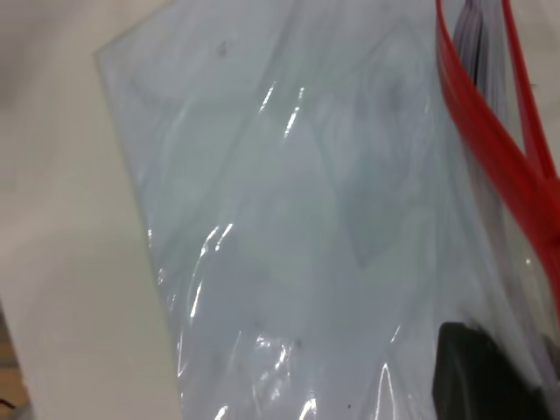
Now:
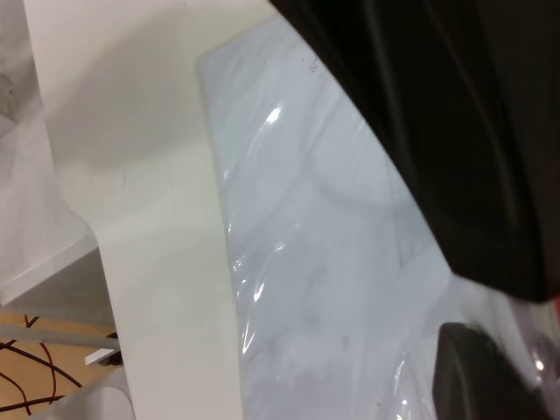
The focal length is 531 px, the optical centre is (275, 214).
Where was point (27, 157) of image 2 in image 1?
out of view
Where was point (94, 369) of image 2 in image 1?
hidden
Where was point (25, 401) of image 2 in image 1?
out of view
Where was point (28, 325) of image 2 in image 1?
out of view
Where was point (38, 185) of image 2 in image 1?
out of view
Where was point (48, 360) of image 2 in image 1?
out of view
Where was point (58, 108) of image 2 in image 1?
out of view
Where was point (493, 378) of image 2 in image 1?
on the gripper
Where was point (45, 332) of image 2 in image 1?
out of view
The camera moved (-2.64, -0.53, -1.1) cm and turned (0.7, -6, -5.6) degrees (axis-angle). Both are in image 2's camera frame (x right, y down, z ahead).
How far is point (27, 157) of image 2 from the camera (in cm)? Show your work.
Match in image 1: out of view, so can't triangulate
Estimated depth: about 86.5 cm
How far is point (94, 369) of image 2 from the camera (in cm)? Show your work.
Match in image 1: hidden, so can't triangulate
Estimated depth: about 113.4 cm
